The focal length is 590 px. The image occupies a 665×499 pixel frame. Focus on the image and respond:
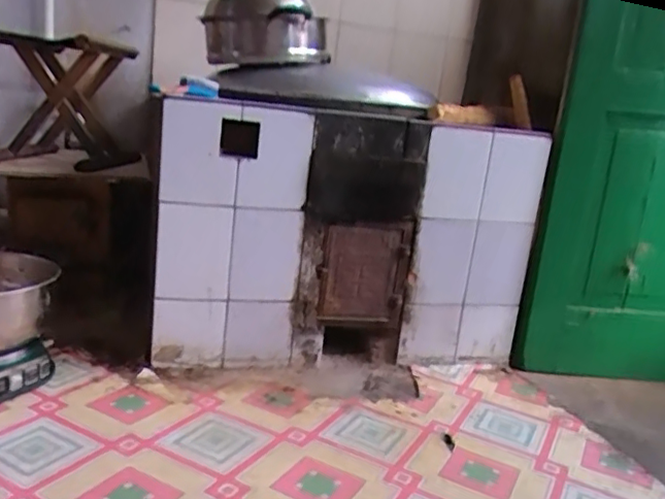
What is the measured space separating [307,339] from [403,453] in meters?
0.363

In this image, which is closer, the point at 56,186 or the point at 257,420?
the point at 257,420

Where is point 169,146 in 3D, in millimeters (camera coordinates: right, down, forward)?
(-320, -201, 1148)

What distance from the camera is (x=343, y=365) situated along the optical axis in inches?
55.18

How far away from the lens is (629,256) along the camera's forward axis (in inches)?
55.88

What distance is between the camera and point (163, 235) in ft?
3.866

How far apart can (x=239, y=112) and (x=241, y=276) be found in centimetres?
34.0

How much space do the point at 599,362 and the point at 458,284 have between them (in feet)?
1.262

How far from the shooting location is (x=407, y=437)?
1.109 meters

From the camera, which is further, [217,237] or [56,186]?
[56,186]

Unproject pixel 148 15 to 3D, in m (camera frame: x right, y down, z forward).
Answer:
(-0.581, -0.740, 1.848)

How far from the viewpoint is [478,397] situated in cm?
131.8

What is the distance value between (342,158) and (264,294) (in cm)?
33.5

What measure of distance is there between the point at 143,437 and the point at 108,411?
0.356 ft

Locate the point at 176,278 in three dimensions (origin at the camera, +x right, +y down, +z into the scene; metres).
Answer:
(-0.322, 0.061, 1.211)

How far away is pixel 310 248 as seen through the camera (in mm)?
1275

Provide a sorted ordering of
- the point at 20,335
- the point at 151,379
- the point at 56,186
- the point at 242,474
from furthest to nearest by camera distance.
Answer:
the point at 56,186, the point at 151,379, the point at 20,335, the point at 242,474

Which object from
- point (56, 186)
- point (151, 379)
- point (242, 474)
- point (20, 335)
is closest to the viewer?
point (242, 474)

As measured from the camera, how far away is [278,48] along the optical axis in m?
1.441

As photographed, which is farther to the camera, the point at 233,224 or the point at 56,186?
the point at 56,186

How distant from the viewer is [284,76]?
140.6cm

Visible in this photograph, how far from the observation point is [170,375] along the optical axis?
121.0 centimetres

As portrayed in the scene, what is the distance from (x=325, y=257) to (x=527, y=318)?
1.686 feet
